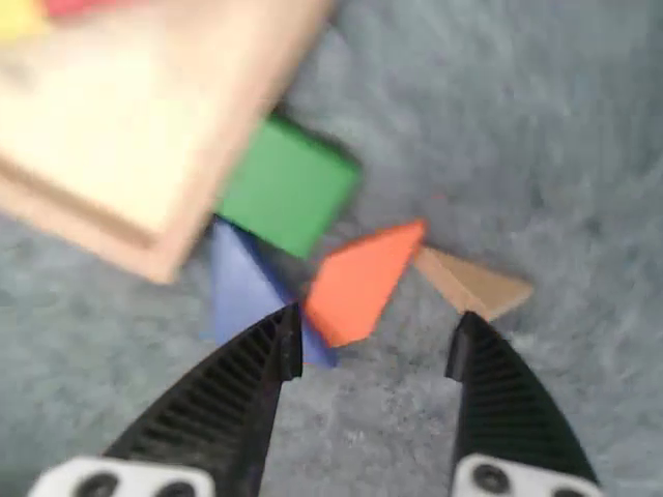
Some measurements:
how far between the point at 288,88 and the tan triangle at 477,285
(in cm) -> approx. 8.9 cm
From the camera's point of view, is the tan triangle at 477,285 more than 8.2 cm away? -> yes
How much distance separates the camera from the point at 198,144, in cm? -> approx. 15.0 cm
